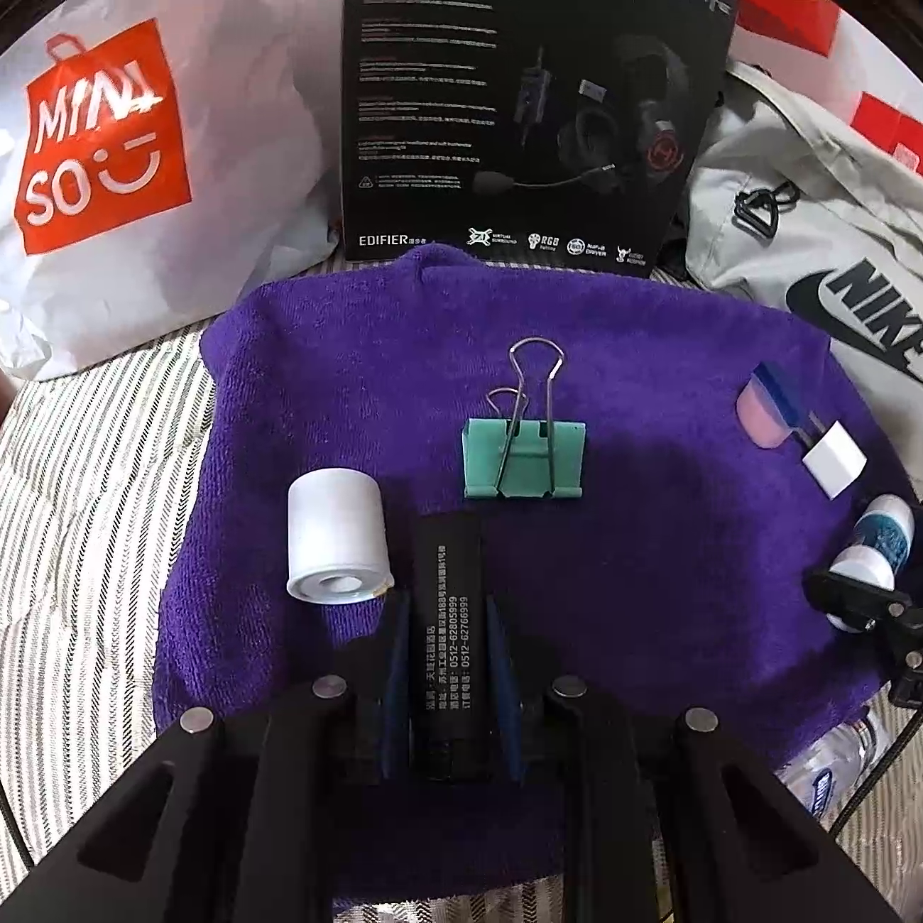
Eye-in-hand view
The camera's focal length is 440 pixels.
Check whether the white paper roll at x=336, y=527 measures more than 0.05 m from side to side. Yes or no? No
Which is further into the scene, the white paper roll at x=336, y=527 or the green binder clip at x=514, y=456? The green binder clip is deeper.
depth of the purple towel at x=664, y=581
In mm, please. I'd say 137 mm.
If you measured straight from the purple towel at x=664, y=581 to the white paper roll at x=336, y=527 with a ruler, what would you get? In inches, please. It's about 4 in.
